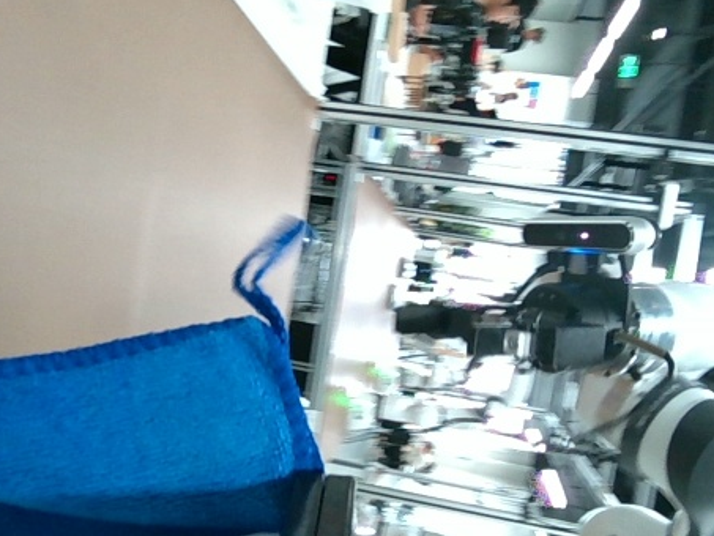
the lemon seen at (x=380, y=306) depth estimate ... lemon not visible
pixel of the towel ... (x=59, y=440)
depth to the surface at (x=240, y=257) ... 120 cm
